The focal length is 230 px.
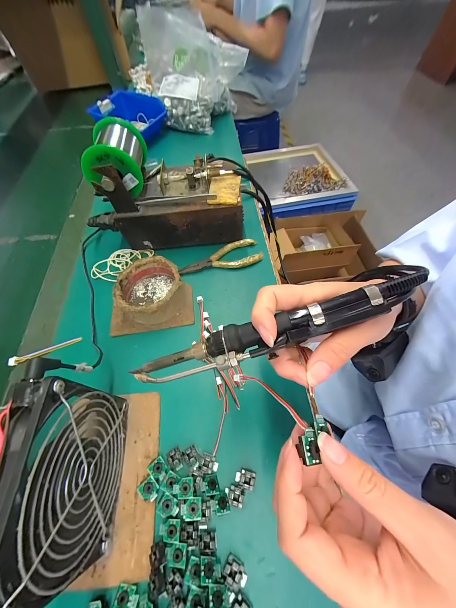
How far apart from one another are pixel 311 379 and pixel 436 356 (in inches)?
5.69

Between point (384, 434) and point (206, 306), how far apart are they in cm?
28.6

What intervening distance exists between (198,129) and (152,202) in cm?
36.4

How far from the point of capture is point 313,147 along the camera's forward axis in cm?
121.3

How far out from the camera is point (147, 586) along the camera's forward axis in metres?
0.18

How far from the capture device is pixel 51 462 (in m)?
0.14

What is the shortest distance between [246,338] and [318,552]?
4.23 inches

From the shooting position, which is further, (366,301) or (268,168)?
(268,168)

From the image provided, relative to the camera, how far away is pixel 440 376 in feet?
0.65

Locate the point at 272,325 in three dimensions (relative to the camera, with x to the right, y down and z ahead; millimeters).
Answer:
(28, 13, 142)

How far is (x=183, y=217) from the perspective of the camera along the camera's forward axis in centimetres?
31.7

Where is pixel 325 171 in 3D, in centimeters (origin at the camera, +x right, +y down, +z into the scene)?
(45.5, -61.5, 105.8)

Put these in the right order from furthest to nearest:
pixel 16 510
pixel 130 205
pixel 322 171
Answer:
1. pixel 322 171
2. pixel 130 205
3. pixel 16 510

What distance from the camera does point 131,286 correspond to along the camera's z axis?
0.32 metres

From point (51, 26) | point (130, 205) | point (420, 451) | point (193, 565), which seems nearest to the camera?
point (193, 565)

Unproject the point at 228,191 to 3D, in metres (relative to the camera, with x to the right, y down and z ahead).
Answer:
(0.001, -0.156, 0.316)

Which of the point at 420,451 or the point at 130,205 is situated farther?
the point at 130,205

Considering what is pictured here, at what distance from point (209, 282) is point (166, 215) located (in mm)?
108

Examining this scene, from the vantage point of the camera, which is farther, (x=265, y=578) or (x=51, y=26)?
(x=51, y=26)

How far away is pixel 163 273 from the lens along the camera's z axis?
1.099 feet

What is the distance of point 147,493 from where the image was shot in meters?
0.20

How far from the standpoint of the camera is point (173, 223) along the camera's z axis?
0.32 metres

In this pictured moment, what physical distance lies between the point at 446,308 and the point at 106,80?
106.3cm
